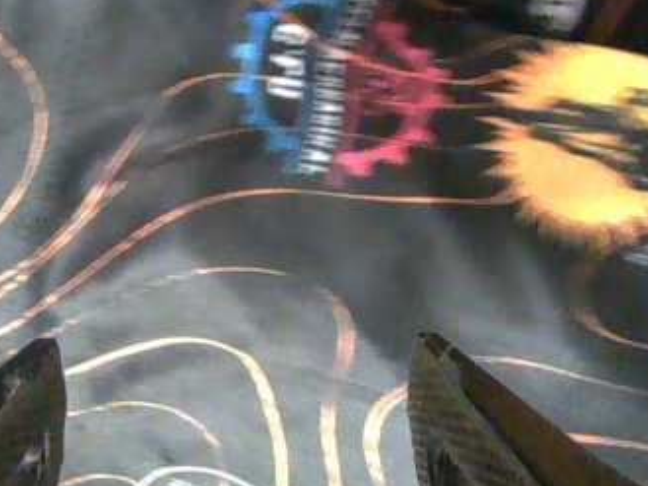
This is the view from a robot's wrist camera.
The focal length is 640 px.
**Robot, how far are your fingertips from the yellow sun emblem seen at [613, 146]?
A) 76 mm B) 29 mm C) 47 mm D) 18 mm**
A

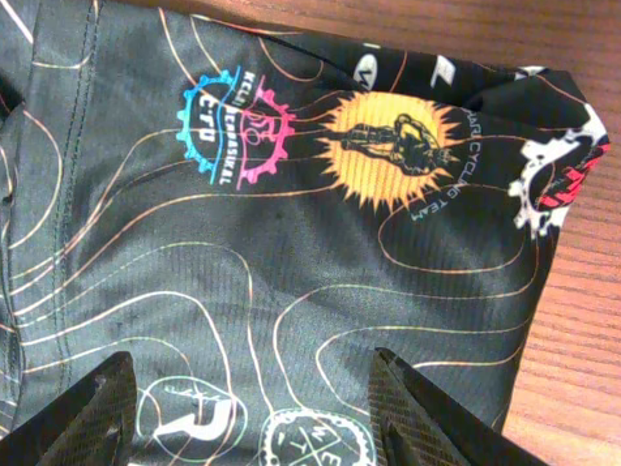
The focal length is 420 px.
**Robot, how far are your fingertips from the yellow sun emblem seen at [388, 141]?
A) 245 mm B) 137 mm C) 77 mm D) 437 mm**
C

